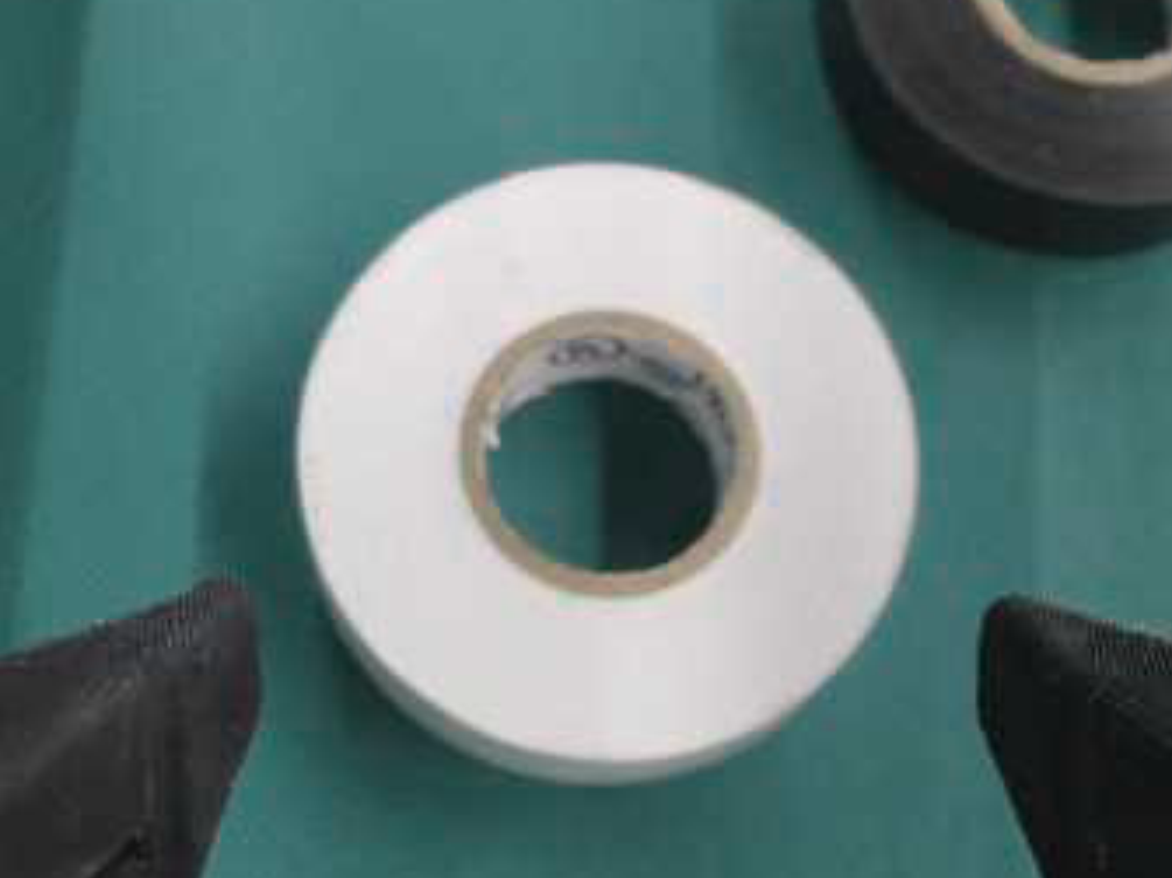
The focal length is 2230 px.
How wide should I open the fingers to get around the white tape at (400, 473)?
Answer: 7.5 cm
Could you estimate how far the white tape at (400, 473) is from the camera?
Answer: 26.5 cm
